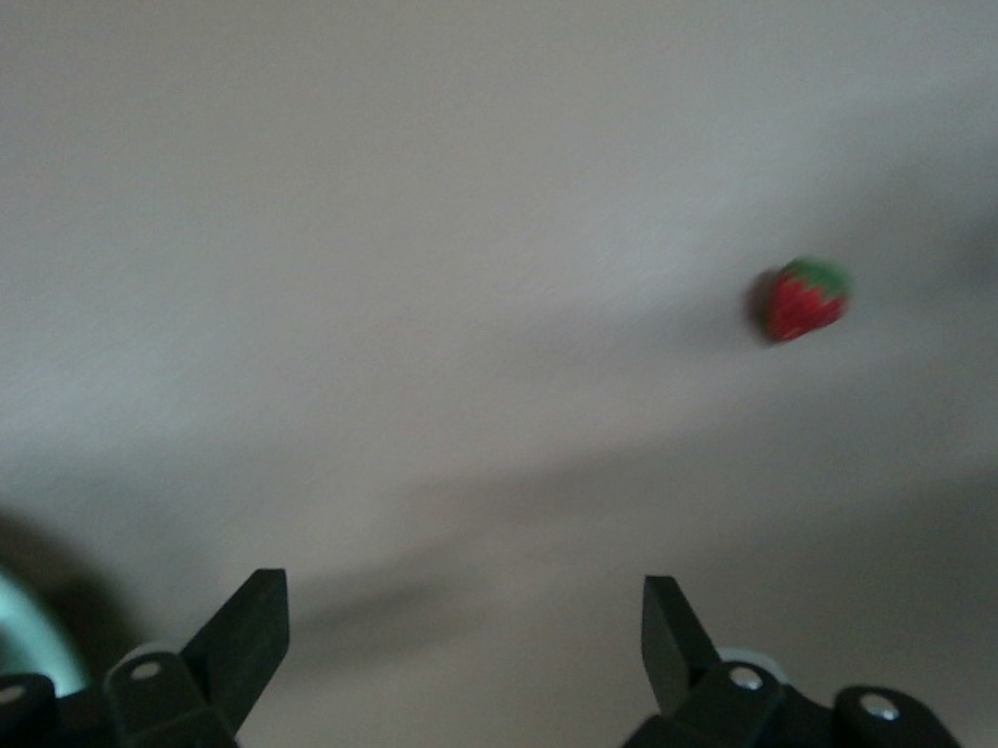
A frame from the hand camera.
Relative to the jaws and in their own frame, the strawberry is 138 millimetres right, 88 millimetres up and 96 millimetres forward.
